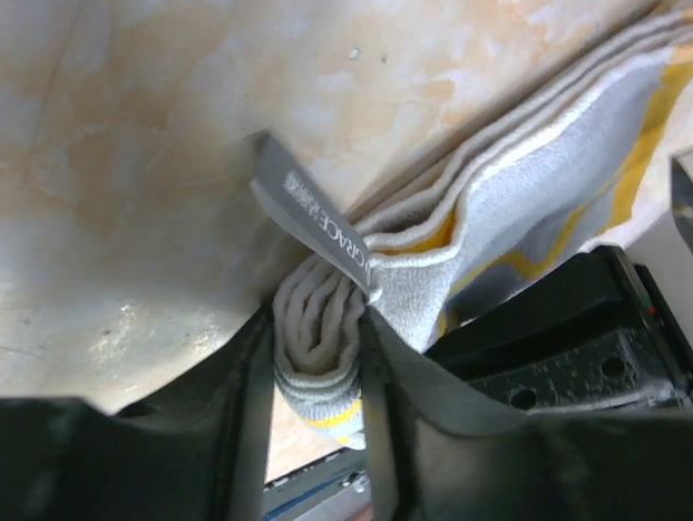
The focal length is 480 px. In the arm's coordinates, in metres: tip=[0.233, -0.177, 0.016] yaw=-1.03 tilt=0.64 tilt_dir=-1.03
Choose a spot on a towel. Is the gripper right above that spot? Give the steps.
Towel: pixel (528, 191)
Where the gripper would land: (297, 295)
Gap right in the image ≈ 0.083 m
Gap up in the image ≈ 0.016 m
Image right, in the arm's axes = (cos(yaw), sin(yaw)) = (cos(-1.03), sin(-1.03)) = (0.515, -0.857)
Image up, in the arm's axes = (-sin(yaw), cos(yaw)) = (0.857, 0.515)
Move = gap right * image right + gap up * image up = 0.083 * (0.515, -0.857) + 0.016 * (0.857, 0.515) = (0.056, -0.063) m
New position = tip + move = (0.233, -0.177) + (0.056, -0.063) = (0.289, -0.240) m
Length of the move = sqrt(0.056^2 + (-0.063)^2) = 0.084 m
Lined up (within 0.02 m)? 0.084 >= 0.02, so no
